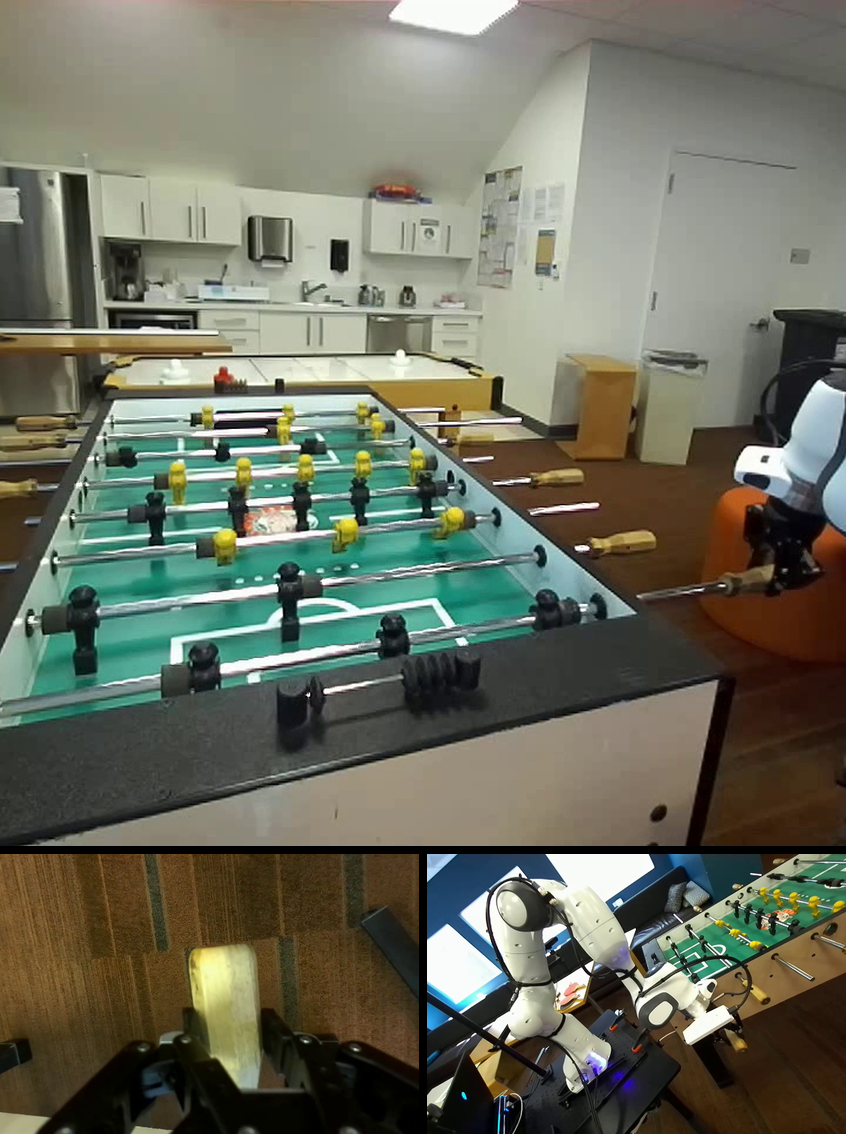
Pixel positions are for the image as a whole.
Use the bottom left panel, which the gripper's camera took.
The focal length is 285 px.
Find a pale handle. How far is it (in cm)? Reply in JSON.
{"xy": [226, 982], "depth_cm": 14.4}
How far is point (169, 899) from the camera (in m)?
1.007
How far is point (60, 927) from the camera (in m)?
1.183
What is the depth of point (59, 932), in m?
1.191
